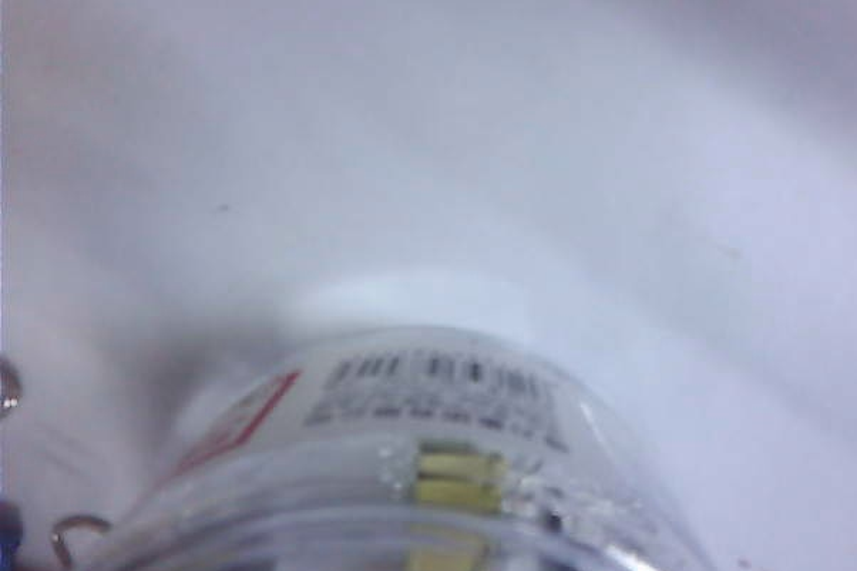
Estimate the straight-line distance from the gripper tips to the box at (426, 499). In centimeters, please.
2.1

